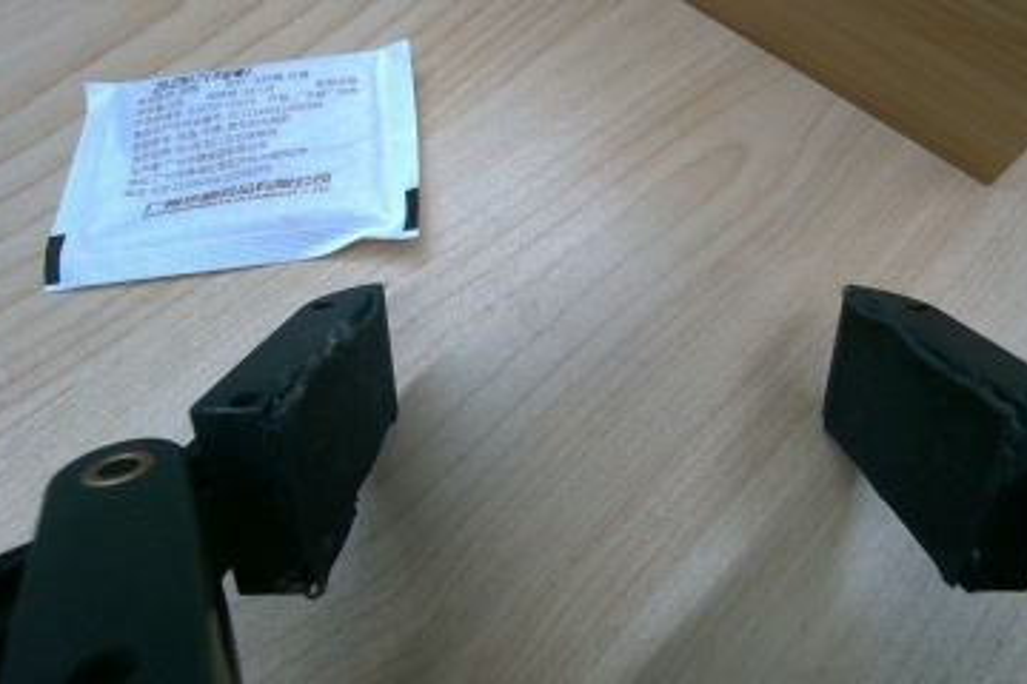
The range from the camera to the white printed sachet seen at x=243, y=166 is 115 mm.
